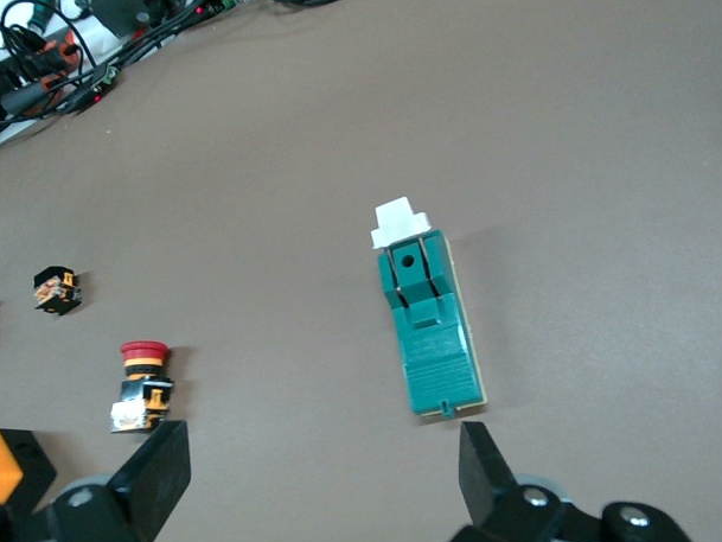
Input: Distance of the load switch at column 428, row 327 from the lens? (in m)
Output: 0.287
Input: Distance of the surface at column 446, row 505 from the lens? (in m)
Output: 0.273
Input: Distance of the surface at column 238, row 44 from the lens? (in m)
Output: 0.547
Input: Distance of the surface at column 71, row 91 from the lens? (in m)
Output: 0.652
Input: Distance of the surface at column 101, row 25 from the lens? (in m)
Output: 0.704
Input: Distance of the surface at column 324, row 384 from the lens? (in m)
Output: 0.337
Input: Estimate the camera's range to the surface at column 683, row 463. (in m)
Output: 0.235
